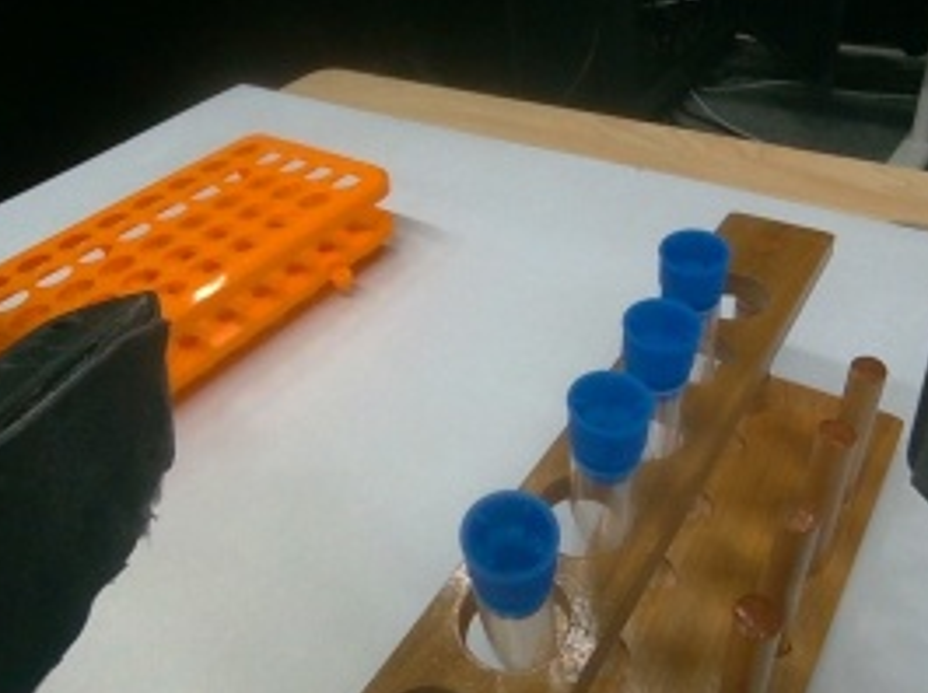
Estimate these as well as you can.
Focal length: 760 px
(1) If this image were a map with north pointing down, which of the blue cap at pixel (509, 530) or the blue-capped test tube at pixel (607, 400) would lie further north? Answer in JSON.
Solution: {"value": "the blue cap"}
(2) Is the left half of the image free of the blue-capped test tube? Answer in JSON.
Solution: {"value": "yes"}
